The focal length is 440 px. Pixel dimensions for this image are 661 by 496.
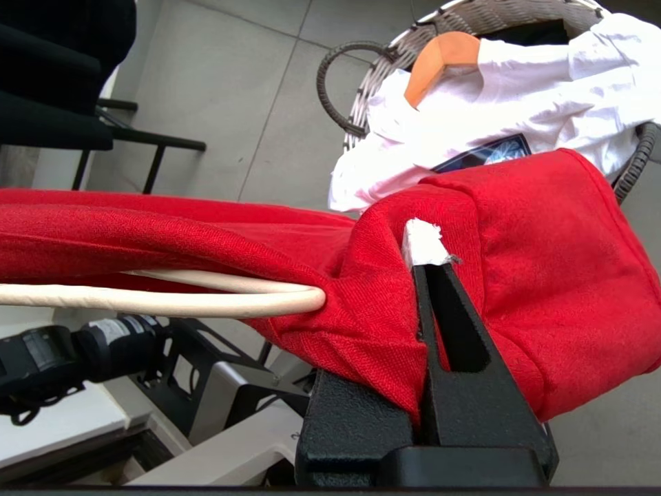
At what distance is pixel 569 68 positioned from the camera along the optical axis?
0.477 m

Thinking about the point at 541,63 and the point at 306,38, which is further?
the point at 306,38

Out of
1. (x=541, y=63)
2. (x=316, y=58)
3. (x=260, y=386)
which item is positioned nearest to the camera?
(x=541, y=63)

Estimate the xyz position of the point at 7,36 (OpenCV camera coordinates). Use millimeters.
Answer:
(-401, -263, 573)

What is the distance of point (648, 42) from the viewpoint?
0.423 m

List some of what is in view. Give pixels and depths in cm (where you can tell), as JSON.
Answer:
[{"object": "white garment", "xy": [534, 90], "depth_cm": 51.7}, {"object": "laundry basket", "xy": [355, 90]}]

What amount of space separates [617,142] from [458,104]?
0.210 meters

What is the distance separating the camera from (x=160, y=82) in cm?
149.2

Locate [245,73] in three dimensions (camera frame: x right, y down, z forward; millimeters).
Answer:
(-238, -492, 1269)

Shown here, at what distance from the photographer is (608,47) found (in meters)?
0.442

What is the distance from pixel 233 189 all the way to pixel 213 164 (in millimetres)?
117

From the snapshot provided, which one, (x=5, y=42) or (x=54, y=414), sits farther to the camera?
(x=54, y=414)

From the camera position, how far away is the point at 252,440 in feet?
1.657

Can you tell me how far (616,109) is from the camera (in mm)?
433

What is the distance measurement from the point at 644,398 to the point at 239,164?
109.0 cm

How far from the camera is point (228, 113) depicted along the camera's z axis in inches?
51.51

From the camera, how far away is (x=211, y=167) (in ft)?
4.428

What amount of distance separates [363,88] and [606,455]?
0.756 metres
